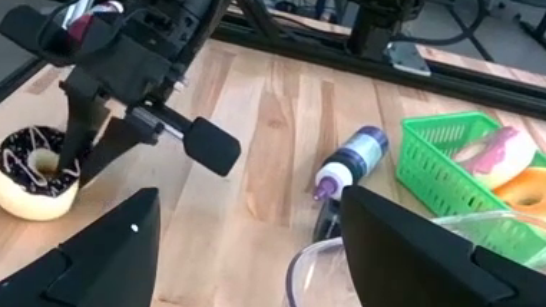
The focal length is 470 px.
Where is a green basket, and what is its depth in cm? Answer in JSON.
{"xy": [453, 194], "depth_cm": 37.4}
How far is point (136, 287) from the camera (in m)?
0.09
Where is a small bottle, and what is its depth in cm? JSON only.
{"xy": [354, 158], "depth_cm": 40.0}
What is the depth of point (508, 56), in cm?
319.7
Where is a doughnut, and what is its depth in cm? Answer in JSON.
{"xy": [545, 194], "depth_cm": 36.3}
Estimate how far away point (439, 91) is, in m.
0.62
